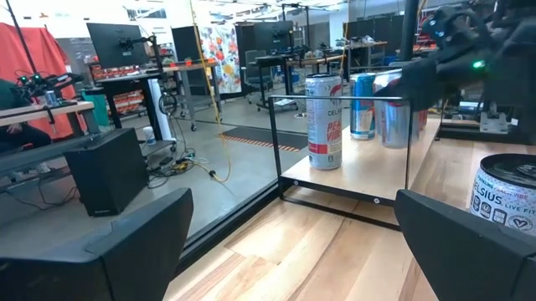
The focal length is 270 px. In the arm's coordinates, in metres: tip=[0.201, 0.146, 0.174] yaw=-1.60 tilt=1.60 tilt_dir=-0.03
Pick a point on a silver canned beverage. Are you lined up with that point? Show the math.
Silver canned beverage: at (322, 83)
Spot straight below the gripper: below the picture
Offset right in the picture ≈ 0.070 m
Offset up in the picture ≈ 0.327 m
Picture right, in the arm's axes = (cos(yaw), sin(yaw)) = (cos(-1.60), sin(-1.60)) = (-0.029, -1.000)
Picture up, in the arm's axes = (-sin(yaw), cos(yaw)) = (1.000, -0.029)
Move = offset right · picture right + offset up · picture up = 0.070 · (-0.029, -1.000) + 0.327 · (1.000, -0.029) = (0.325, -0.079) m
Target = tip + move = (0.201, 0.146) + (0.325, -0.079) = (0.526, 0.067) m
Length of the move = √(0.325² + (-0.079)²) = 0.334 m
Lined up (within 0.02 m)? 0.334 ≥ 0.02, so no
